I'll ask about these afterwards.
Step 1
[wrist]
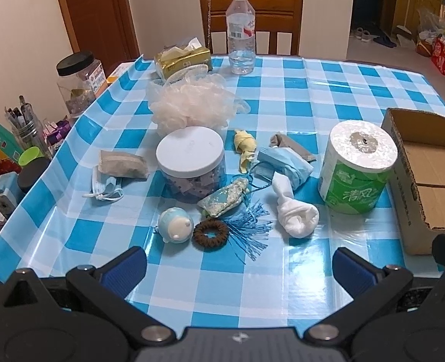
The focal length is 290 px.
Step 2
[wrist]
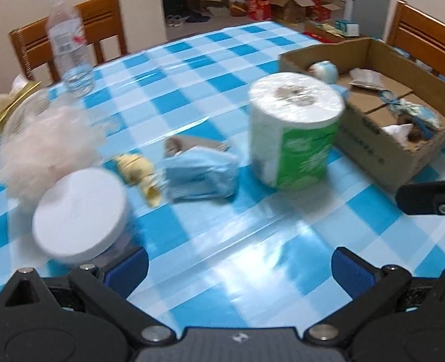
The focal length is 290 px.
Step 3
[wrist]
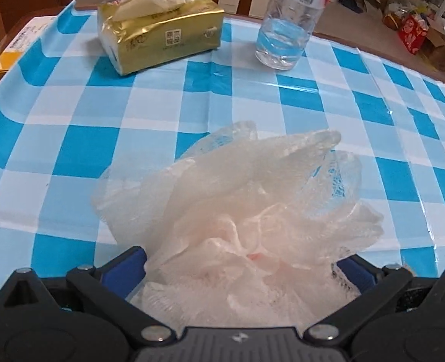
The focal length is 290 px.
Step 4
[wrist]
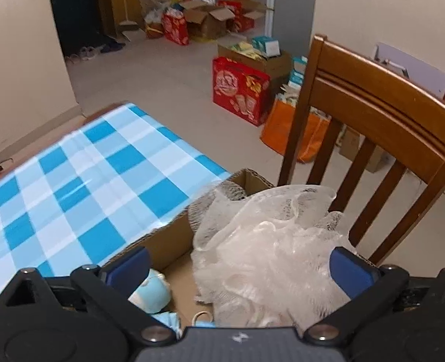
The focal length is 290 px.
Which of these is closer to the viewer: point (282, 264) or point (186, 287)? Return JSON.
{"result": "point (282, 264)"}

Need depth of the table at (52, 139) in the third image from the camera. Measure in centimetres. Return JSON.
{"result_cm": 23.3}

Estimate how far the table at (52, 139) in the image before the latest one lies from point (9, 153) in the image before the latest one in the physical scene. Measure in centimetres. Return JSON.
{"result_cm": 4.9}

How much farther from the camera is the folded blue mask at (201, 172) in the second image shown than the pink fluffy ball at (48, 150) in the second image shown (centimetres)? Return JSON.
{"result_cm": 5.9}

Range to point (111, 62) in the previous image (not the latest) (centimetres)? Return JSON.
{"result_cm": 29.6}

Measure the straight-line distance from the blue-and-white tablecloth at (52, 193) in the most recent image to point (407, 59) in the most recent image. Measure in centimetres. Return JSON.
{"result_cm": 152.7}

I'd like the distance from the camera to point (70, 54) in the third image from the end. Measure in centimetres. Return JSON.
{"result_cm": 43.0}

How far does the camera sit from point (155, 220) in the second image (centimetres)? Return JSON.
{"result_cm": 30.1}

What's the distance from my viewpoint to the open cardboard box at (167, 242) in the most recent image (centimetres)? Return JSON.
{"result_cm": 28.6}

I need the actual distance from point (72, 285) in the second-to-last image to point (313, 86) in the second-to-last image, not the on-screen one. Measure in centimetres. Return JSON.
{"result_cm": 33.6}

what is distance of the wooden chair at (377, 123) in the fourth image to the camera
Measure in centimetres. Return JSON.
{"result_cm": 48.3}

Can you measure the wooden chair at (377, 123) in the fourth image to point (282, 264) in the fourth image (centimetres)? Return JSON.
{"result_cm": 43.9}

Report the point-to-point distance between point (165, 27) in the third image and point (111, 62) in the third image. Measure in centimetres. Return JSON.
{"result_cm": 7.9}

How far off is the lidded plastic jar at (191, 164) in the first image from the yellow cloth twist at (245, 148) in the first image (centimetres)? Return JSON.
{"result_cm": 12.3}

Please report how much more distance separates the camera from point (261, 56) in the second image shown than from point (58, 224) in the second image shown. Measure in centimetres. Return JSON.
{"result_cm": 34.4}

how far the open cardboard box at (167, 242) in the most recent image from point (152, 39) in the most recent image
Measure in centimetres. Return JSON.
{"result_cm": 323.1}

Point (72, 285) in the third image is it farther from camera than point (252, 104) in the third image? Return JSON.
{"result": false}

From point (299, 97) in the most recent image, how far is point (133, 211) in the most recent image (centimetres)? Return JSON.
{"result_cm": 42.0}

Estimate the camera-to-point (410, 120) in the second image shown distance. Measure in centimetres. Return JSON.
{"result_cm": 35.9}

